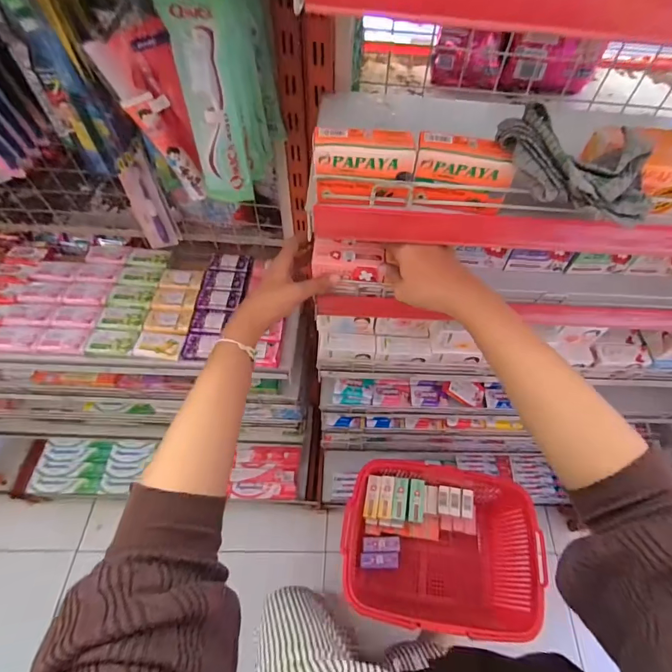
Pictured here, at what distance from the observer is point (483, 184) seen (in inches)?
13.87

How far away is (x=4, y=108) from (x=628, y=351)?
96.7 cm

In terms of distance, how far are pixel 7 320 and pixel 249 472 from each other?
2.545ft

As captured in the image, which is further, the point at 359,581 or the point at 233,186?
the point at 359,581

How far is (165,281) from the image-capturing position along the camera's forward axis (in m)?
0.81

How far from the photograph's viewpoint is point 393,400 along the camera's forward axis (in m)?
0.84

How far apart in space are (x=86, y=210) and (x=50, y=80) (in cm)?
53.4

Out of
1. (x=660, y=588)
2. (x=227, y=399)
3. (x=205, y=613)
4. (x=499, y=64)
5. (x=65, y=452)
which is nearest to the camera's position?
(x=660, y=588)

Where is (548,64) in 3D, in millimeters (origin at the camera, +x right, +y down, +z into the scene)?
(405, -515, 680)

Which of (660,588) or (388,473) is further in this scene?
(388,473)

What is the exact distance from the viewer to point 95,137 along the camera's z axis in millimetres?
471

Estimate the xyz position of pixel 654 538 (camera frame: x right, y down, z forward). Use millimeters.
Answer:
(207, 130, 238)

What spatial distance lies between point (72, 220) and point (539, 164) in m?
0.92

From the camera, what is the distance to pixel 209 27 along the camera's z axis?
13.90 inches

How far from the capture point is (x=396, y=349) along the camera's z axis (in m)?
0.63

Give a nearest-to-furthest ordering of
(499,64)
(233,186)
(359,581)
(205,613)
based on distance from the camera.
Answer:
(205,613) < (233,186) < (499,64) < (359,581)

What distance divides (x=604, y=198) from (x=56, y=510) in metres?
1.86

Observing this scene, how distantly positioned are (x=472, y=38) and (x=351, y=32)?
351 mm

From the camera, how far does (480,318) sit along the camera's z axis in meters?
0.35

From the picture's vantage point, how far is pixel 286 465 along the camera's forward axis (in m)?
1.30

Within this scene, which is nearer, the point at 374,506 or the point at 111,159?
the point at 111,159

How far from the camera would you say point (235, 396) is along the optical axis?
0.41 m

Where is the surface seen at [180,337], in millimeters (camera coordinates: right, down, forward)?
(-286, 0, 751)
